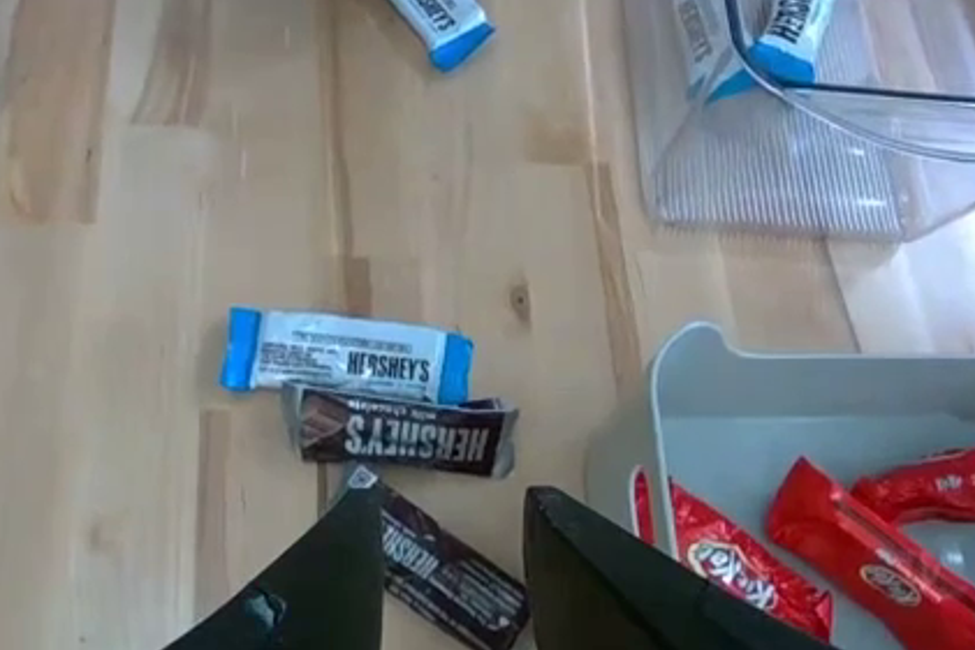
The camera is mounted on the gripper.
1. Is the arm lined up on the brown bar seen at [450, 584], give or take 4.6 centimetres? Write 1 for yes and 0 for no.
0
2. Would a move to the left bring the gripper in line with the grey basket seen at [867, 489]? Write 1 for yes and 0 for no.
0
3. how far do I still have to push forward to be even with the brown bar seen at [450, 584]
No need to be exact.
13 centimetres in the pointing direction.
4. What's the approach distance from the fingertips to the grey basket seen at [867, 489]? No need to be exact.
Approx. 15 centimetres.
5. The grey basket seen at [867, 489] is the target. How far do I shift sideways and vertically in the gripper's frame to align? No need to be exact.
It's 16 centimetres to the right and 7 centimetres down in the gripper's frame.
